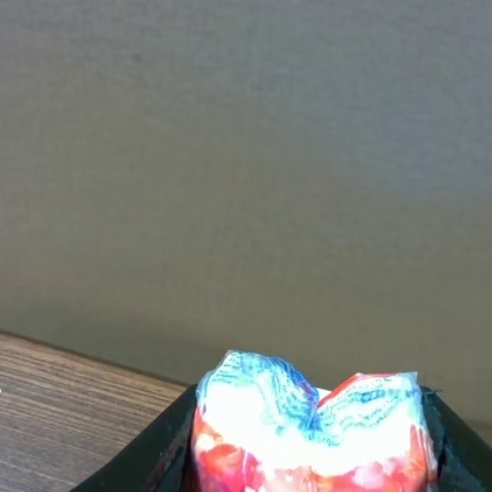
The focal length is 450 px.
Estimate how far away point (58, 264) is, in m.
0.242
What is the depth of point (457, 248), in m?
0.195
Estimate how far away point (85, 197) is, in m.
0.217
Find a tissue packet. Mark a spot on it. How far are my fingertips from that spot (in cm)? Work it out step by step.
Where the fingertips would meet: at (312, 407), depth: about 9.5 cm
Tissue packet: at (287, 436), depth: about 7.4 cm
Ahead = object depth - fingertip depth = 7.4 - 9.5 = -2.1 cm
Right of the fingertips: about -0.4 cm
Down from the fingertips: about -0.3 cm
Distance = sqrt(ahead^2 + right^2 + down^2) = sqrt((-2.1)^2 + (-0.4)^2 + (-0.3)^2) = 2.2 cm
